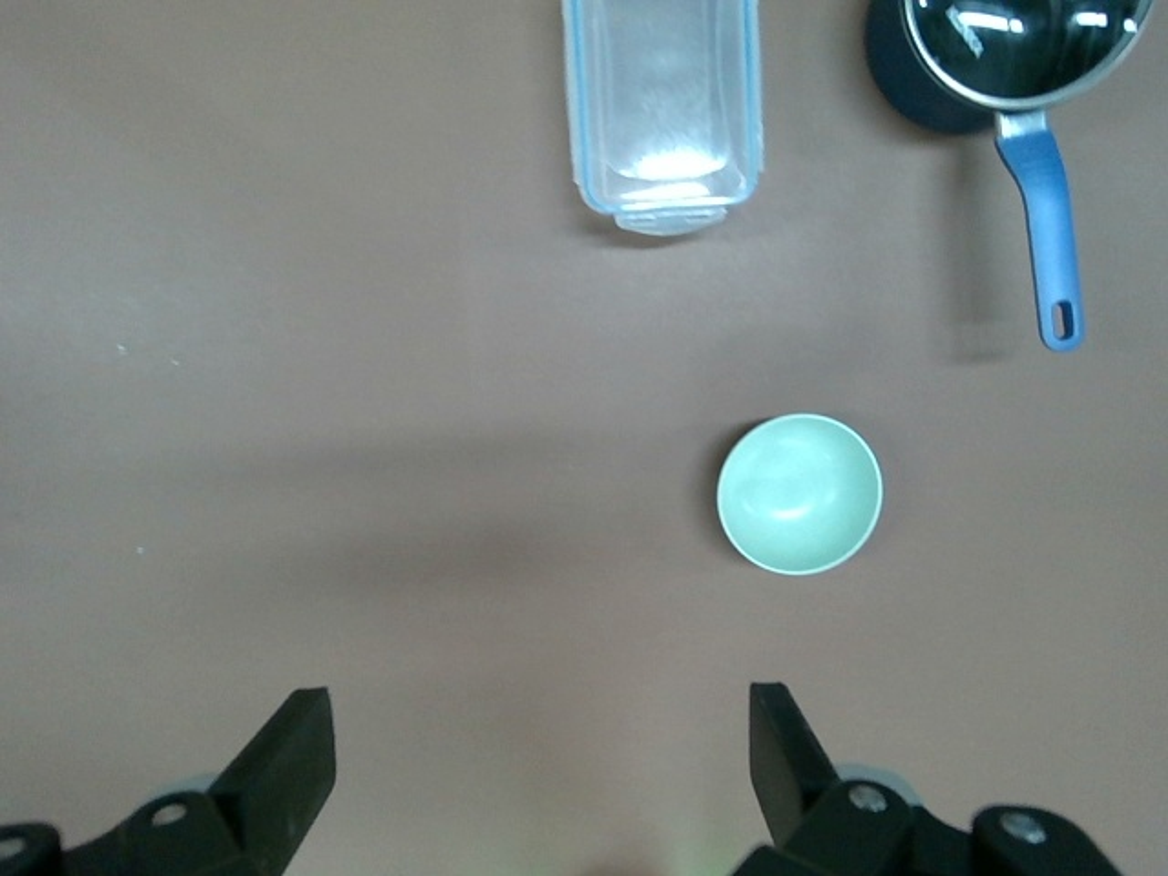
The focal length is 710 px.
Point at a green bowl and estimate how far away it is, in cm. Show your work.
Location: (800, 488)
Edges: (718, 494), (882, 494)
Apparent size = 882 - 718 = 164 px
Physical size: about 13.6 cm
Depth = focal length * physical size / apparent size = 710 * 13.6 / 164 = 58.9 cm
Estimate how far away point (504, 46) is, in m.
0.570
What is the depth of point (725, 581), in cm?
64.4
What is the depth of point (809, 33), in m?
0.565
